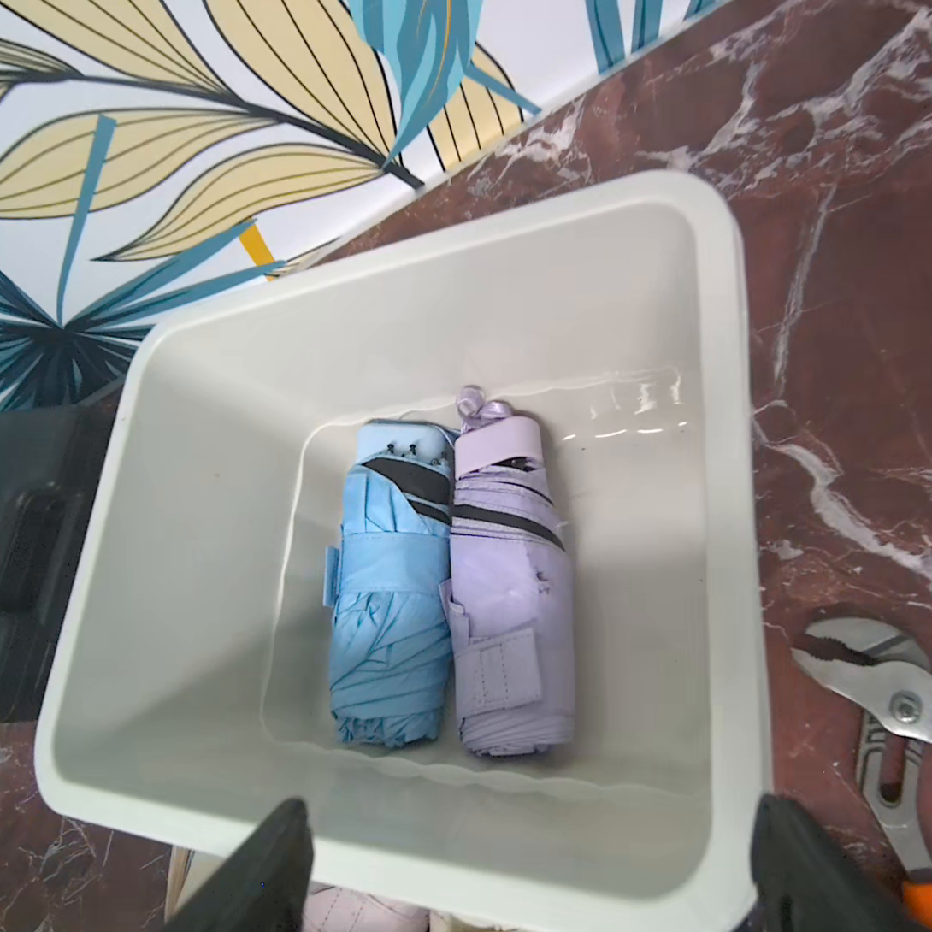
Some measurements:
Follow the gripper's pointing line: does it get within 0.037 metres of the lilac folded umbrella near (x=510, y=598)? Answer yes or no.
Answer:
No
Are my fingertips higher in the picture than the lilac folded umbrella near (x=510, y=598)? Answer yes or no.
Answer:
No.
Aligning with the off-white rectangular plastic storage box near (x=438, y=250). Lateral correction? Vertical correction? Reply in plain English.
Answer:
To face the off-white rectangular plastic storage box near (x=438, y=250) head-on, the hand should translate 0.040 metres to the left and 0.068 metres up.
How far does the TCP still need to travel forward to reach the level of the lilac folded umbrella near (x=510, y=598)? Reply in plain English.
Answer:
Along the gripper's pointing direction, the lilac folded umbrella near (x=510, y=598) lies ahead of the fingertips by 0.170 metres.
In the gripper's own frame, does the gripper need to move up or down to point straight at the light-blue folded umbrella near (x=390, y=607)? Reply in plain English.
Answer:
In the end effector's frame, the vertical direction toward the light-blue folded umbrella near (x=390, y=607) is down.
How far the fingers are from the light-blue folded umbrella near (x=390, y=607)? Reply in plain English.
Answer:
The straight-line distance between the gripper tips and the light-blue folded umbrella near (x=390, y=607) is 0.222 metres.
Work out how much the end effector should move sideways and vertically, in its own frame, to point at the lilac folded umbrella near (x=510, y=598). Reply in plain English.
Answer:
The alignment correction needed for the lilac folded umbrella near (x=510, y=598) in the gripper frame is 0.014 metres to the left and 0.079 metres down.
